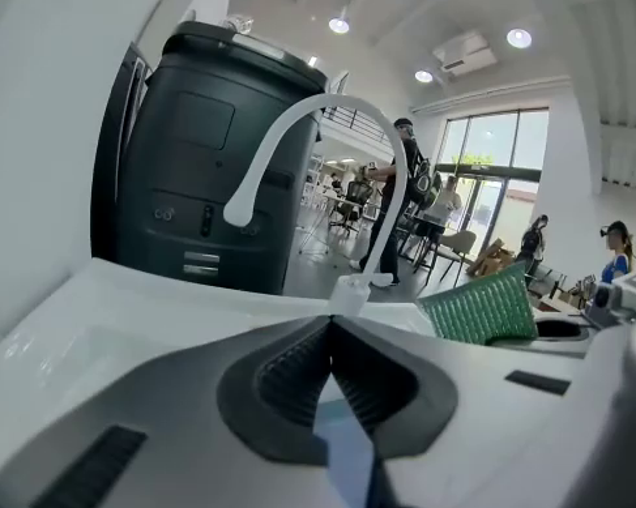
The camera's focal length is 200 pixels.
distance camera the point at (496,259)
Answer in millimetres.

I'd say 2852 millimetres.

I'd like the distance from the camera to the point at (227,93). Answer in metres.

Around 0.370 metres.

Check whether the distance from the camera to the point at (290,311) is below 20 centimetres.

Nope

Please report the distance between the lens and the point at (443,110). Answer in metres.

Its depth is about 4.248 metres.

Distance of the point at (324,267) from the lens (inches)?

The camera is 82.0 inches from the point at (324,267).

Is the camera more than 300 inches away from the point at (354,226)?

Nope

